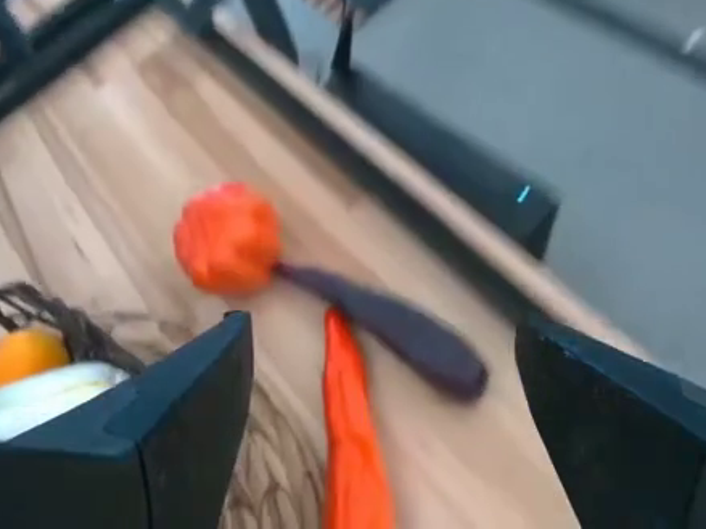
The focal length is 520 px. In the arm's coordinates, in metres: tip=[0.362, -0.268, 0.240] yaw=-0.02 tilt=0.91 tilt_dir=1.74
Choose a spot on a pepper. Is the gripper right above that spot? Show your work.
Pepper: at (227, 238)
Going straight down, the gripper lands at: (456, 472)
Offset right in the picture ≈ -0.133 m
Offset up in the picture ≈ 0.140 m
Picture right, in the arm's axes = (cos(yaw), sin(yaw)) = (cos(-0.02), sin(-0.02)) = (1.000, -0.020)
Picture up, in the arm's axes = (-sin(yaw), cos(yaw)) = (0.020, 1.000)
Move = offset right · picture right + offset up · picture up = -0.133 · (1.000, -0.020) + 0.140 · (0.020, 1.000) = (-0.130, 0.143) m
New position = tip + move = (0.362, -0.268) + (-0.130, 0.143) = (0.232, -0.125) m
Distance to move = √((-0.130)² + 0.143²) = 0.193 m
Lined up (within 0.02 m)? 0.193 ≥ 0.02, so no
